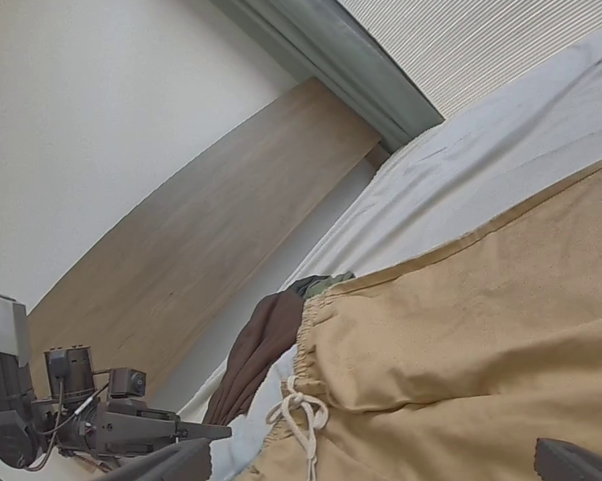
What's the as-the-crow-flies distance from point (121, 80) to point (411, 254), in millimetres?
1188 millimetres
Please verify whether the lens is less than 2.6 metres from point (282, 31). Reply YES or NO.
YES
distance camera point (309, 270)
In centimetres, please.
92.1 centimetres
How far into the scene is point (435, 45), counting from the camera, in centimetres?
108.2 centimetres
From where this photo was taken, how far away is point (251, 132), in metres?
1.211 metres
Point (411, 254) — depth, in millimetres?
478 millimetres
